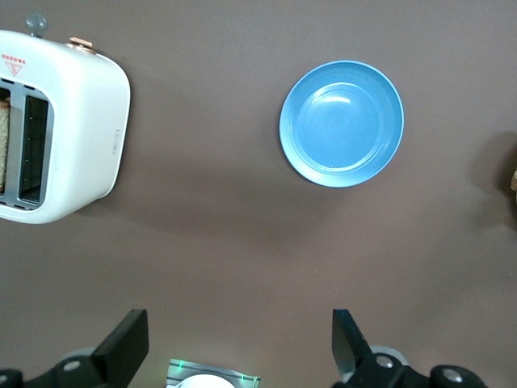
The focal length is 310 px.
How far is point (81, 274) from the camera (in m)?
0.595
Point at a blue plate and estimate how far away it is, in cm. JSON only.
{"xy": [342, 117], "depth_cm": 51.4}
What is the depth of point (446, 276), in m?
0.606
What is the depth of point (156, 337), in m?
0.638
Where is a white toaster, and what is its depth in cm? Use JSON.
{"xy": [65, 93], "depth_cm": 35.2}
